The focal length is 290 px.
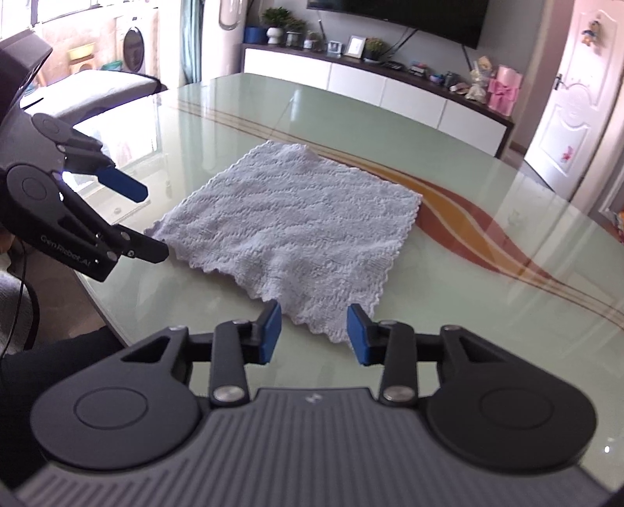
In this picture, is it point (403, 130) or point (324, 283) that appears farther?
point (403, 130)

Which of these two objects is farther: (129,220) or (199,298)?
(129,220)

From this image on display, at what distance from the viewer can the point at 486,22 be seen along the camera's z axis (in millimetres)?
1181

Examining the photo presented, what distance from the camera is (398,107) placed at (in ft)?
5.269

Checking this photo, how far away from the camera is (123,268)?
20.9 centimetres

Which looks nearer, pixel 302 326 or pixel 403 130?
pixel 302 326

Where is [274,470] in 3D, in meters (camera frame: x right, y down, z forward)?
(-0.007, 0.039, 0.038)

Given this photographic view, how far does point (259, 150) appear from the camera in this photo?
1.160ft

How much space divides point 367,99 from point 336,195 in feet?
5.536

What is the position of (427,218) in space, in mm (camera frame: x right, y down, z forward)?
(133, -29, 325)

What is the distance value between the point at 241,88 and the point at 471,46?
1.575 metres

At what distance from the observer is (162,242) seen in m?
0.218

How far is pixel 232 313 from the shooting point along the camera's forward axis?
20.0 centimetres

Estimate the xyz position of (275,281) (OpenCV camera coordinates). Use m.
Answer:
(-0.029, 0.028, 0.208)

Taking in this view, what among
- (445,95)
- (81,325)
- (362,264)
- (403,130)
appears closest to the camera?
(362,264)

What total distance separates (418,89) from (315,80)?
73.9 centimetres

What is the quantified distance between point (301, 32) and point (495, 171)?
7.249 feet

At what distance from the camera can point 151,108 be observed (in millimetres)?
489

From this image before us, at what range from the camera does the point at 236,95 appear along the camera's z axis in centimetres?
57.8

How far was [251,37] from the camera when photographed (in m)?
1.971

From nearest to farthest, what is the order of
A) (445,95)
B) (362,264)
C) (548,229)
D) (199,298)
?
(199,298) < (362,264) < (548,229) < (445,95)

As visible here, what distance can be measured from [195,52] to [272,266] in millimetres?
2672

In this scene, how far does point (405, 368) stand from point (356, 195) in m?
0.256
